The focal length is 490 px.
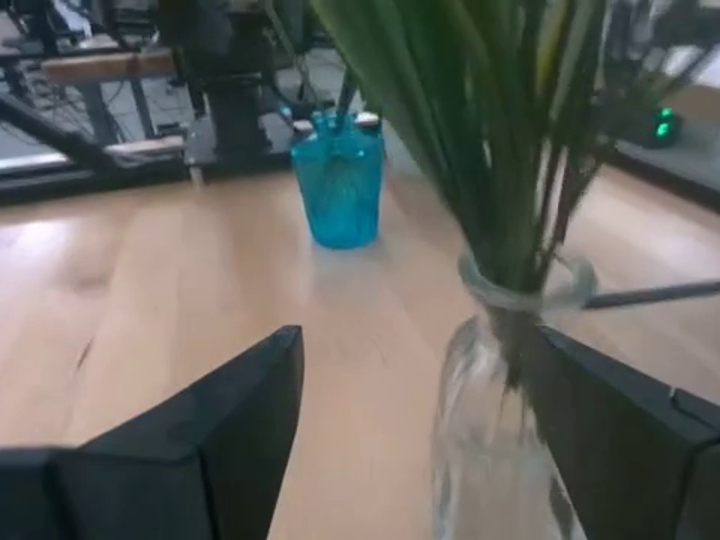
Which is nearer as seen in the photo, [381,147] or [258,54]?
[381,147]

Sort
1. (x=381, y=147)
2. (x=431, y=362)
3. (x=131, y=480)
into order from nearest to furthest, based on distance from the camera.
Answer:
(x=131, y=480) < (x=431, y=362) < (x=381, y=147)

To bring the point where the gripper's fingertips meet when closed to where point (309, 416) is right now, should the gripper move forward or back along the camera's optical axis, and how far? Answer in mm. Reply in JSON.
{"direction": "forward", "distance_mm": 127}

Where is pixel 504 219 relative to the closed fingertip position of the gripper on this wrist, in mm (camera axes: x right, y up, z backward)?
(22, 30, -10)

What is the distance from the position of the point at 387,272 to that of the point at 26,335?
9.20 inches

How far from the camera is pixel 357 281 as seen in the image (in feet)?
1.106

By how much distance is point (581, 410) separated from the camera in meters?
0.082

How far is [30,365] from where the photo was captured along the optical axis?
0.932 ft

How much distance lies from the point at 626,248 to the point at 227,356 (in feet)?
0.942

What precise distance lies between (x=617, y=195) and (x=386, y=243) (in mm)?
220

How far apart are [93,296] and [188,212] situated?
0.444 feet

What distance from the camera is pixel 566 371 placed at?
0.283 feet

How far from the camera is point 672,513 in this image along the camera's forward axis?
0.204 ft

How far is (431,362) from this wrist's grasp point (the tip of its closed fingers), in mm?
158

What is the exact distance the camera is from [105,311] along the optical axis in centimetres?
32.5

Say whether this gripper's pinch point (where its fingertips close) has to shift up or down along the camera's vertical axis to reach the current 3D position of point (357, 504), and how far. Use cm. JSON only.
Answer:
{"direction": "down", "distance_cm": 7.6}

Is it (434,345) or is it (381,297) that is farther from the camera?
(381,297)

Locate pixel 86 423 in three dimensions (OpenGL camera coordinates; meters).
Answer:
(-0.134, -0.075, -0.242)

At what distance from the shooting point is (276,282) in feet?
1.123

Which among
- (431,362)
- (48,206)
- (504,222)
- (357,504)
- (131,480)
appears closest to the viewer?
(131,480)

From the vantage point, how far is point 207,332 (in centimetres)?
29.9

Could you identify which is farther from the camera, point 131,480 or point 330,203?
point 330,203

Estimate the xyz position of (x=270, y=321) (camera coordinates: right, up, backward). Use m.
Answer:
(-0.055, -0.032, -0.303)

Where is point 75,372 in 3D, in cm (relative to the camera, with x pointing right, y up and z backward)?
(-15.8, -5.7, -27.5)

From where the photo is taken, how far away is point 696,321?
27.4 centimetres

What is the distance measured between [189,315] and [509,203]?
25.1 centimetres

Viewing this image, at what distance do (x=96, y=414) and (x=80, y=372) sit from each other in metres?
0.040
